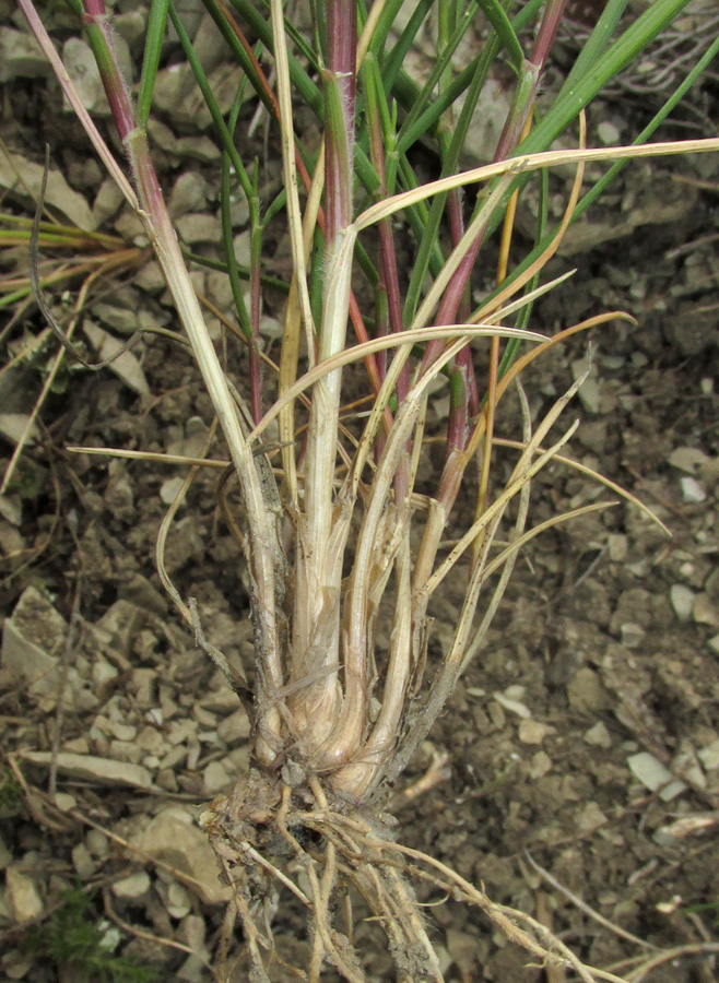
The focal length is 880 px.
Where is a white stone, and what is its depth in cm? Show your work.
Location: (94, 769)
Edge pixels: (22, 755), (151, 780)
Size in pixels = sqrt((151 - 22)^2 + (780 - 755)^2) = 131 px
Actual size ≈ 2.5 cm
Depth = focal length * actual size / size in pixels = 880 * 2.5 / 131 = 16.8 cm
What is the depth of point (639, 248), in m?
0.186
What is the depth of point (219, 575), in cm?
17.9
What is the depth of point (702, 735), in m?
0.173
